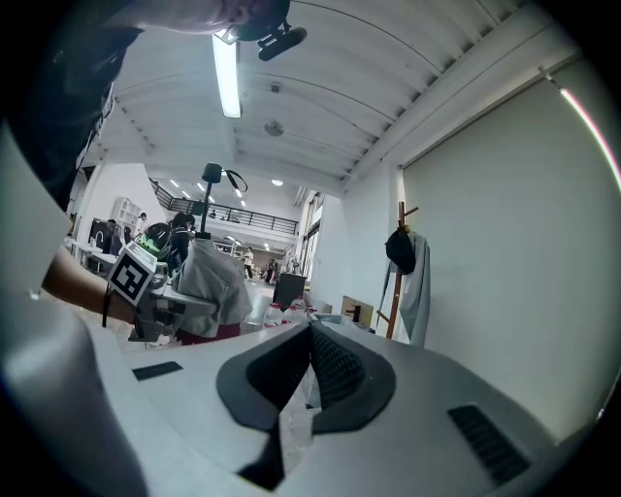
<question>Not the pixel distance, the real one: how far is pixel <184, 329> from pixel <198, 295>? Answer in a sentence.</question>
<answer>The distance separating pixel <184, 329> and pixel <198, 295> is roughly 7.2cm.</answer>
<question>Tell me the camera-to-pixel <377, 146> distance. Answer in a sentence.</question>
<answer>From the lens, pixel <377, 146> is about 148.6cm away.</answer>
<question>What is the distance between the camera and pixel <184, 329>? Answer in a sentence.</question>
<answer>Pixel <184, 329> appears at a camera distance of 19.8cm.</answer>
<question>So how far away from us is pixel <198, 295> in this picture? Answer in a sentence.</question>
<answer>In this image, the depth of pixel <198, 295> is roughly 22.3cm.</answer>
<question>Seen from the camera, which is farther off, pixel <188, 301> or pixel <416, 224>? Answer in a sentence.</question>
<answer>Between pixel <188, 301> and pixel <416, 224>, the one lying at greater depth is pixel <416, 224>.</answer>
